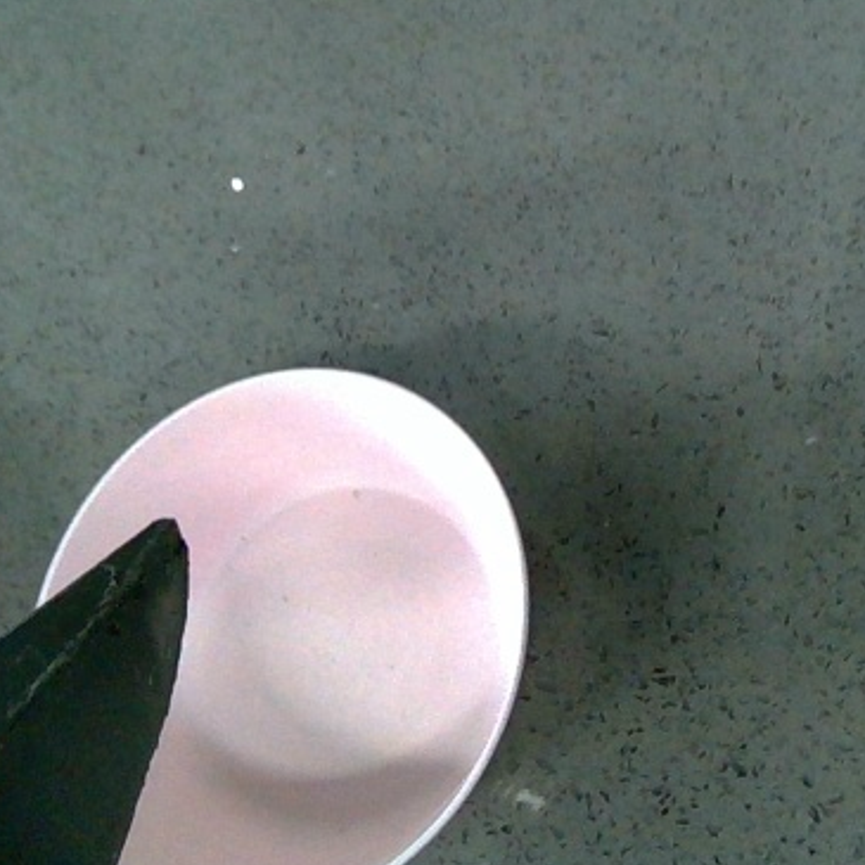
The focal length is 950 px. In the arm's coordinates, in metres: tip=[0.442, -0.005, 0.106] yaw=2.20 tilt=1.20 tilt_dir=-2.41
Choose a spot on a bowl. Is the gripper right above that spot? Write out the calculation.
Bowl: at (354, 633)
Going straight down, the gripper lands at: (694, 821)
Offset right in the image ≈ -0.082 m
Offset up in the image ≈ 0.045 m
Image right, in the arm's axes = (cos(yaw), sin(yaw)) = (cos(2.20), sin(2.20)) = (-0.589, 0.808)
Image up, in the arm's axes = (-sin(yaw), cos(yaw)) = (-0.808, -0.589)
Move = offset right × image right + offset up × image up = -0.082 × (-0.589, 0.808) + 0.045 × (-0.808, -0.589) = (0.012, -0.093) m
New position = tip + move = (0.442, -0.005) + (0.012, -0.093) = (0.454, -0.098) m
Length of the move = √(0.012² + (-0.093)²) = 0.094 m
Lined up (within 0.02 m)? 0.094 ≥ 0.02, so no
